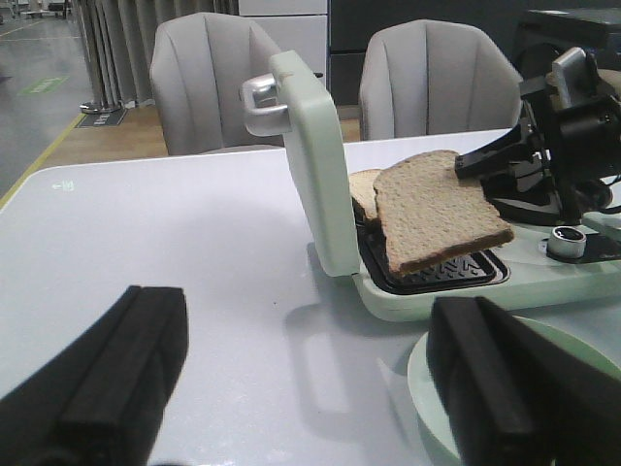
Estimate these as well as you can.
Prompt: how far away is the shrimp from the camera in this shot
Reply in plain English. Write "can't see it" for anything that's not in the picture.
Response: can't see it

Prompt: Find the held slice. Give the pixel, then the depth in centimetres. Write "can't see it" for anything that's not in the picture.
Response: (437, 210), 43.7 cm

